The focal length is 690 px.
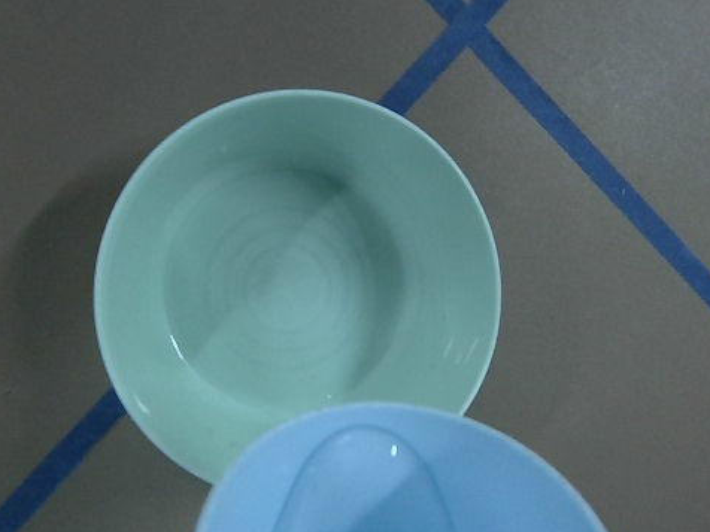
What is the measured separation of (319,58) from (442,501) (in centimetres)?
15.9

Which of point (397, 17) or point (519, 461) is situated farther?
point (397, 17)

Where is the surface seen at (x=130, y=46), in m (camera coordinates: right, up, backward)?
(-0.075, 0.073, -0.229)

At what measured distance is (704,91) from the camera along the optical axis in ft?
0.925

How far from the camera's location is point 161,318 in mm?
224

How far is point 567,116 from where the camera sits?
26.9cm

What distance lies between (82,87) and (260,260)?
0.081 meters

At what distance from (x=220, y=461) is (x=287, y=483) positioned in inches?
2.46

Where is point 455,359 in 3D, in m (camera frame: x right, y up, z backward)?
(0.033, -0.031, -0.224)

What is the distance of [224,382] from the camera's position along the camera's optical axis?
0.760 ft

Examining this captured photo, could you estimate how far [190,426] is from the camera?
21.0 centimetres

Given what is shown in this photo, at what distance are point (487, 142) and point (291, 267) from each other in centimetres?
8.7

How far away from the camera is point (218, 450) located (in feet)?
0.684

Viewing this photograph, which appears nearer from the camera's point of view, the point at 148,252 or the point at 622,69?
the point at 148,252

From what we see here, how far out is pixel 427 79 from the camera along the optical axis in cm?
25.5

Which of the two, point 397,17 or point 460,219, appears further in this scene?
point 397,17

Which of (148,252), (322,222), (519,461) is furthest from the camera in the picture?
(322,222)

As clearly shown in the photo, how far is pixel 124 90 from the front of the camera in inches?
9.00

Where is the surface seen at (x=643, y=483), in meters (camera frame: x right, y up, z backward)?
(0.116, -0.087, -0.278)

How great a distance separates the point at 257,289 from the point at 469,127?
0.099m

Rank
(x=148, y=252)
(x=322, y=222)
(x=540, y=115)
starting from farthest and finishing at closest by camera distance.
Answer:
1. (x=540, y=115)
2. (x=322, y=222)
3. (x=148, y=252)

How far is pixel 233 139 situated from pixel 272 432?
106 millimetres

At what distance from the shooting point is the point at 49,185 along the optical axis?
22.3cm
